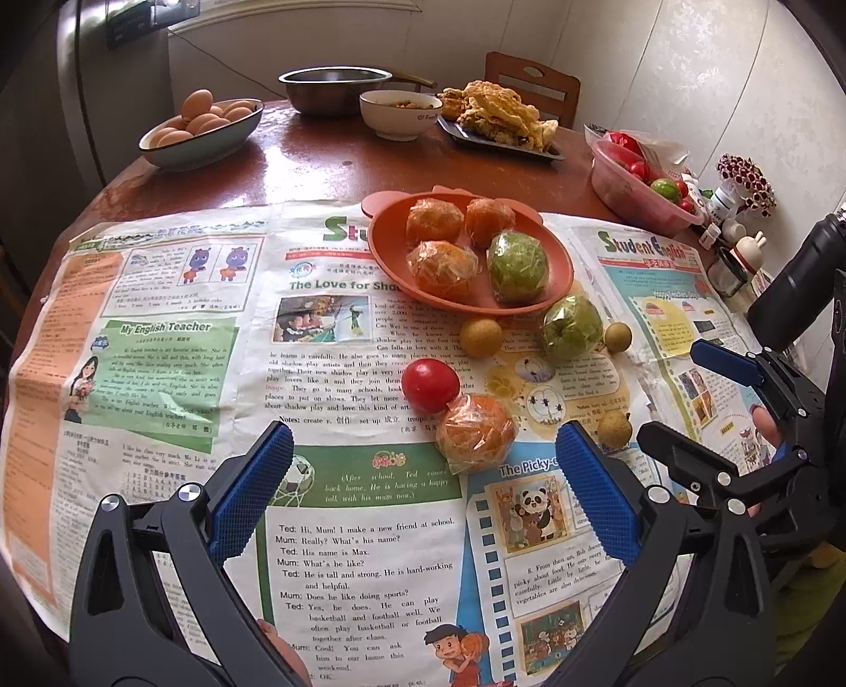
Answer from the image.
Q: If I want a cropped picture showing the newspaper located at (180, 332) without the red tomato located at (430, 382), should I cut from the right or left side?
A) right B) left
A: A) right
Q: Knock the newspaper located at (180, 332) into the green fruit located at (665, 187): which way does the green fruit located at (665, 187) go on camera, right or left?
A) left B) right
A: B) right
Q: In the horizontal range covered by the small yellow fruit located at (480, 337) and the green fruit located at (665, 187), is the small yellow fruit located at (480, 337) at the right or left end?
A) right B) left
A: B) left
